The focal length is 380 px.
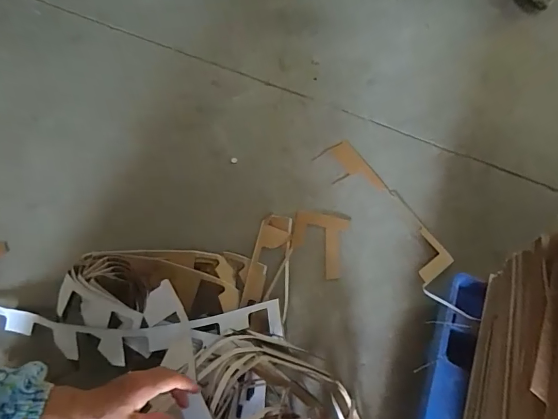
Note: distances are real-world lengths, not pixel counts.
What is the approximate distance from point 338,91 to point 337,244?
63.9cm

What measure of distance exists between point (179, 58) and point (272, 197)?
578 millimetres

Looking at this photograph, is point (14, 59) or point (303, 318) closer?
point (303, 318)

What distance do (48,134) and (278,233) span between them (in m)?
0.760

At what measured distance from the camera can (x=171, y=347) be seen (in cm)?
71.4

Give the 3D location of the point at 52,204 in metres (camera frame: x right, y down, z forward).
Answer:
(-0.618, -0.013, 1.037)

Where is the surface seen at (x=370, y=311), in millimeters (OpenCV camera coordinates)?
(217, 244, 904)

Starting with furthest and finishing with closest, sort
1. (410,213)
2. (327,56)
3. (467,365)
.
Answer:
1. (327,56)
2. (410,213)
3. (467,365)

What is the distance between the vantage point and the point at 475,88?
47.33 inches

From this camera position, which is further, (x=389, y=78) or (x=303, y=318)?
(x=389, y=78)

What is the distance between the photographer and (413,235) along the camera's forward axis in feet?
3.333

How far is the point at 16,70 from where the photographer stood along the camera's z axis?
1.115 m

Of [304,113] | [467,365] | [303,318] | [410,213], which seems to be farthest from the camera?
[304,113]

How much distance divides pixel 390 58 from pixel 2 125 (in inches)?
48.68

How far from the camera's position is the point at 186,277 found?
866mm

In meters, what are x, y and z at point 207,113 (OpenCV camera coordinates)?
(-0.222, -0.296, 1.174)

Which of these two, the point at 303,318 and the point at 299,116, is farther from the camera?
the point at 299,116

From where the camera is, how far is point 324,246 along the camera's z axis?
969 mm

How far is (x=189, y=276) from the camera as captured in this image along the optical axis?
2.827ft

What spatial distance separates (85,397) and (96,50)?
111.3 cm

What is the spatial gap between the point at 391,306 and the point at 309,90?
81.7 centimetres

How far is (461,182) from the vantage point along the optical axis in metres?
1.053

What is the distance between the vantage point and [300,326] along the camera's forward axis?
2.943 ft
